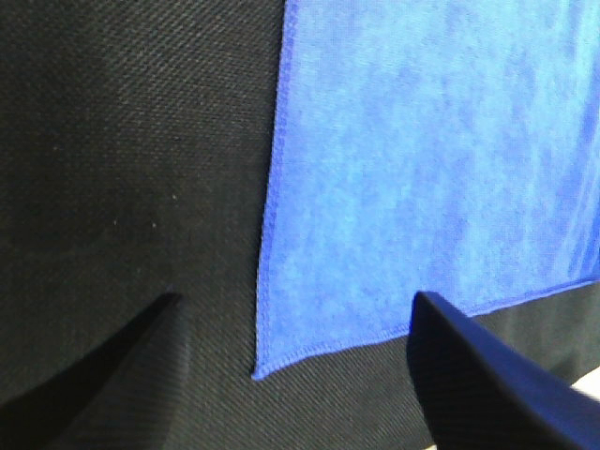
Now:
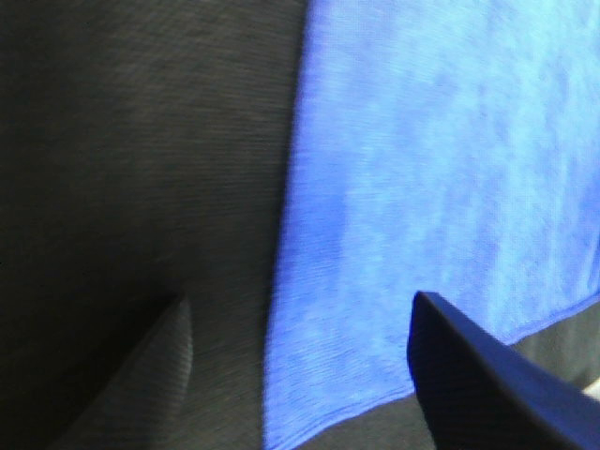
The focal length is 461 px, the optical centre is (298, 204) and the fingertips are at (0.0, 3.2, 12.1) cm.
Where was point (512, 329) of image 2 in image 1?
[485, 301]
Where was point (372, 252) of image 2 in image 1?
[346, 213]
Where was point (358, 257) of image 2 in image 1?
[333, 216]
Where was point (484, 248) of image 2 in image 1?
[454, 223]
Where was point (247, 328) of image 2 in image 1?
[239, 262]
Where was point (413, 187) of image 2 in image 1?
[382, 162]
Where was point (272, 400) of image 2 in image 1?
[261, 325]
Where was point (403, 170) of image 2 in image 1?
[372, 146]
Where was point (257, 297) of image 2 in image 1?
[248, 238]
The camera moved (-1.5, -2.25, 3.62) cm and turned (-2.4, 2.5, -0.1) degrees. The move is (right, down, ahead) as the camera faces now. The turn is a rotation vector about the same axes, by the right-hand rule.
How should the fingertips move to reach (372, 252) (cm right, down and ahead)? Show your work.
Match in image 1: (346, 213)
Lens distortion: small
Corrected for the turn = (346, 213) rotated by (2.4, -2.5, 0.1) degrees = (326, 194)
Shift in y = 194 − 252 = -58 px
Pixels from centre = 194 − 204 = -10 px
Depth = (focal length × move down − pixels from centre × move ahead) / shift = (461 × (-2.25) − (-10) × 3.62) / (-58) = (-1037.25 − (-36.2)) / (-58) = -1001.05 / (-58) = 17.3 cm
Right of the camera = (x − centre x) × depth / focal length = (372 − 298) × 17.3 / 461 = 2.8 cm
Down from the camera = (y − centre y) × depth / focal length = (252 − 204) × 17.3 / 461 = 1.8 cm
From the fingertips = (right, down, depth) − fingertips = (2.8, 1.8, 17.3) − (0.0, 3.2, 12.1) = (2.8, -1.4, 5.2) cm
Between the fingers? no
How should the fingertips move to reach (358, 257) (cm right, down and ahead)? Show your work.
Match in image 1: (333, 216)
Lens distortion: small
Corrected for the turn = (333, 216) rotated by (2.4, -2.5, 0.1) degrees = (313, 197)
Shift in y = 197 − 257 = -60 px
Pixels from centre = 197 − 204 = -7 px
Depth = (focal length × move down − pixels from centre × move ahead) / shift = (461 × (-2.25) − (-7) × 3.62) / (-60) = (-1037.25 − (-25.34)) / (-60) = -1011.91 / (-60) = 16.9 cm
Right of the camera = (x − centre x) × depth / focal length = (358 − 298) × 16.9 / 461 = 2.2 cm
Down from the camera = (y − centre y) × depth / focal length = (257 − 204) × 16.9 / 461 = 1.9 cm
From the fingertips = (right, down, depth) − fingertips = (2.2, 1.9, 16.9) − (0.0, 3.2, 12.1) = (2.2, -1.3, 4.8) cm
Between the fingers? no
